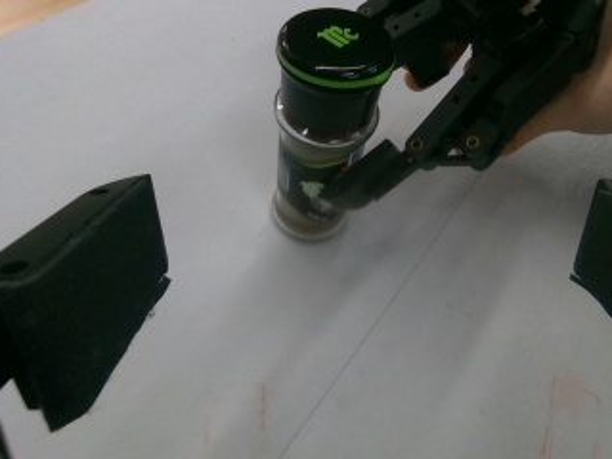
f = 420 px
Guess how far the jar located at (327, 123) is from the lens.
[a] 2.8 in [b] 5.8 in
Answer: [b] 5.8 in
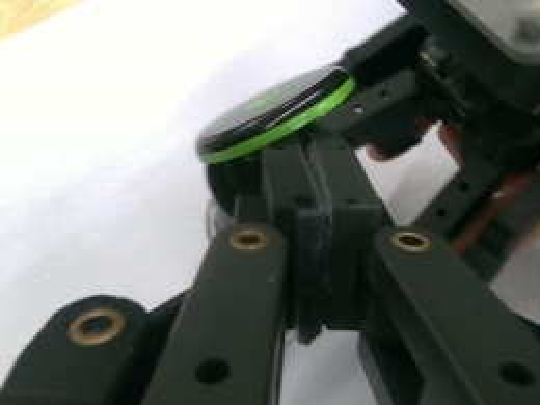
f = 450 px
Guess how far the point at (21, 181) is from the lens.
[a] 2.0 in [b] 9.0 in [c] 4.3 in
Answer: [b] 9.0 in
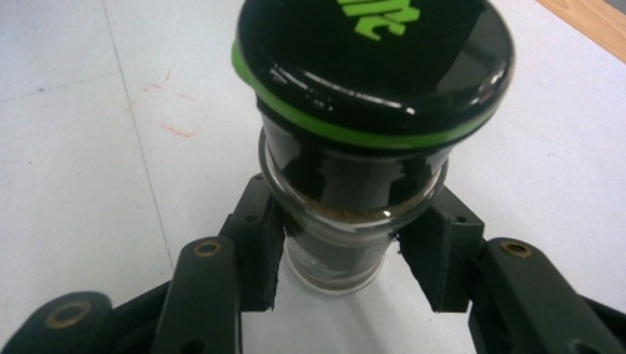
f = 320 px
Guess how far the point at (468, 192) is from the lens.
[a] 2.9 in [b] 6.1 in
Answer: [b] 6.1 in
